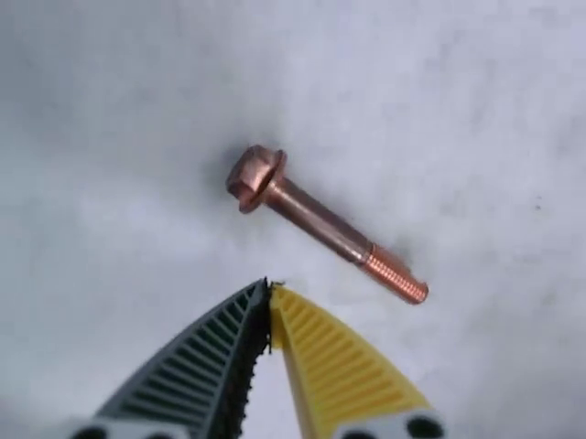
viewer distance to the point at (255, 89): 11.6 centimetres.
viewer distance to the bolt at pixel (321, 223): 12.6 centimetres.
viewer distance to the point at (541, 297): 14.7 centimetres.
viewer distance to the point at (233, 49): 11.1 centimetres.
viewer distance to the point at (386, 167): 12.6 centimetres.
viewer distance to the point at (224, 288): 15.0 centimetres.
